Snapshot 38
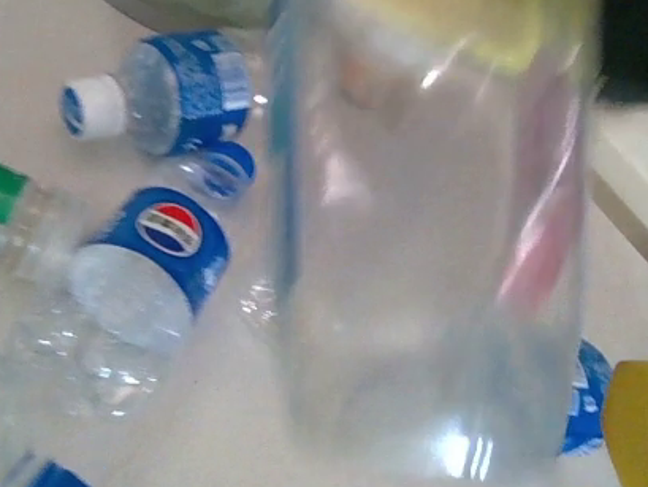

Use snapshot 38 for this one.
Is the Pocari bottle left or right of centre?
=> Left.
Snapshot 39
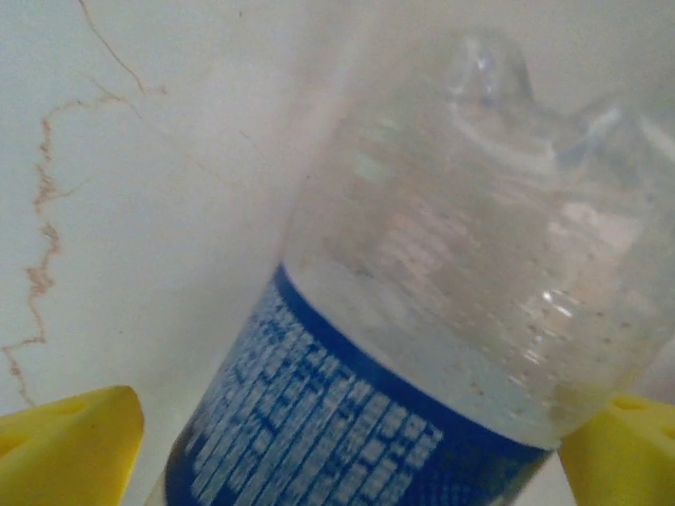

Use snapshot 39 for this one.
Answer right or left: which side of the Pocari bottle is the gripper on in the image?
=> Left.
